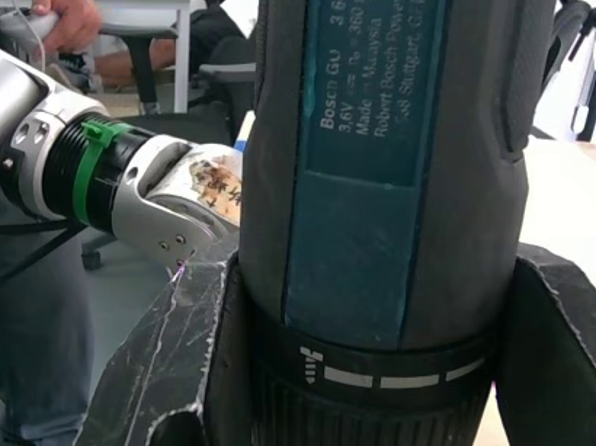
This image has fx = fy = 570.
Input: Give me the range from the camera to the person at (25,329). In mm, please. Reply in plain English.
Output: From the viewpoint of this photo, the person at (25,329) is 846 mm away.
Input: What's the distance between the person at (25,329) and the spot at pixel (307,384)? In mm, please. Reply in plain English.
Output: In the real scene, the person at (25,329) and the spot at pixel (307,384) are separated by 872 mm, point to point.
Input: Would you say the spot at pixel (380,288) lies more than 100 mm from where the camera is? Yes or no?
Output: No.
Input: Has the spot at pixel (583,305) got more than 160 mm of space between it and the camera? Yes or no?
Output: No.
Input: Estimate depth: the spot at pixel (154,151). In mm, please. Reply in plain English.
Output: From where the picture was taken, the spot at pixel (154,151) is about 264 mm away.
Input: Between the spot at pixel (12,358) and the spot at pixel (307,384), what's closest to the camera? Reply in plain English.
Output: Of the spot at pixel (12,358) and the spot at pixel (307,384), the one in front from the camera's view is the spot at pixel (307,384).
